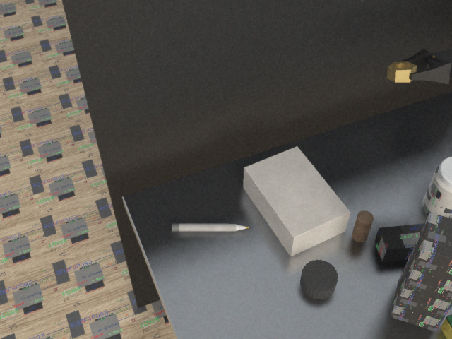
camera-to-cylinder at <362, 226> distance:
39.9 inches
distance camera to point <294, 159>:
43.2 inches
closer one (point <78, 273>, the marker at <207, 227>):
The marker at <207, 227>
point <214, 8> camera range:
40.3 inches
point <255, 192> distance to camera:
42.4 inches
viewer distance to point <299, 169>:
42.5 inches
